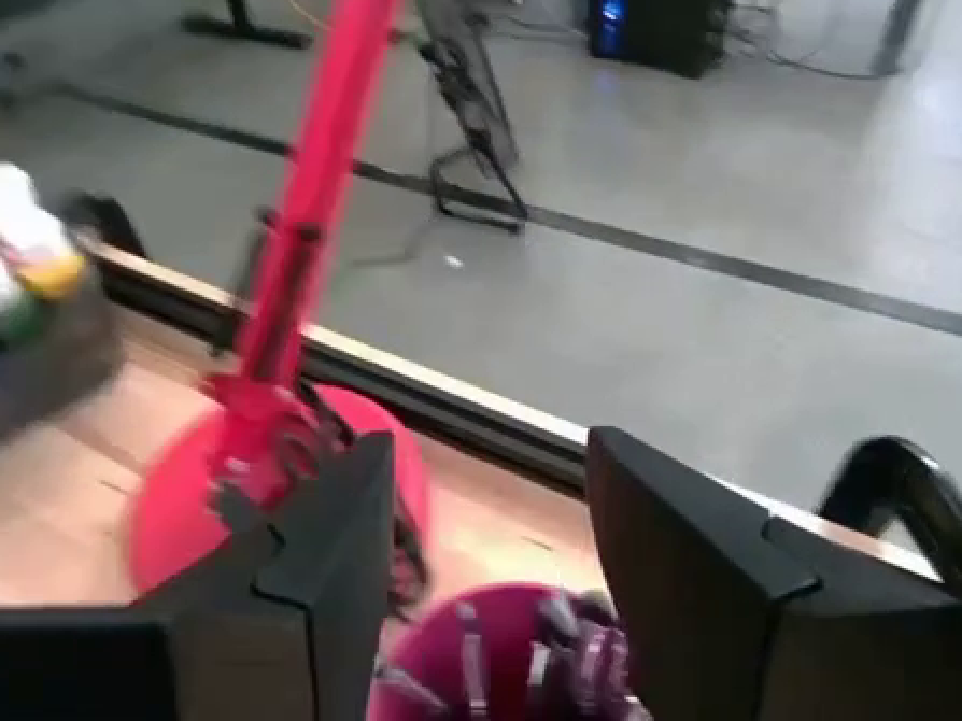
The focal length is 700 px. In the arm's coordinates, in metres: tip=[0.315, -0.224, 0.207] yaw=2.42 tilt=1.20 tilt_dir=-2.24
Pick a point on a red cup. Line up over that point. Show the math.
Red cup: at (500, 646)
Where the gripper would land: (532, 708)
Error right in the image ≈ -0.007 m
Error up in the image ≈ 0.015 m
Image right, in the arm's axes = (cos(yaw), sin(yaw)) = (cos(2.42), sin(2.42)) = (-0.751, 0.661)
Image up, in the arm's axes = (-sin(yaw), cos(yaw)) = (-0.661, -0.751)
Move = error right × image right + error up × image up = -0.007 × (-0.751, 0.661) + 0.015 × (-0.661, -0.751) = (-0.005, -0.016) m
Goal = tip + move = (0.315, -0.224) + (-0.005, -0.016) = (0.310, -0.240) m
Length of the move = √((-0.005)² + (-0.016)²) = 0.017 m
Lined up to begin with (within 0.02 m)? 0.017 < 0.02, so yes
